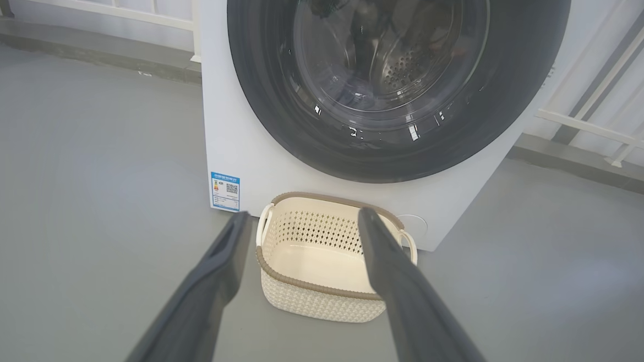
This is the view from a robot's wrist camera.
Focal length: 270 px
Query: I want the one farther from the camera, point (112,336) or point (521,195).
Result: point (521,195)
Query: what depth is point (501,204) at
Answer in meters. Just the number.
Result: 0.974
Query: Point (98,135) — depth? Answer in meters. Just the number.
Result: 0.768
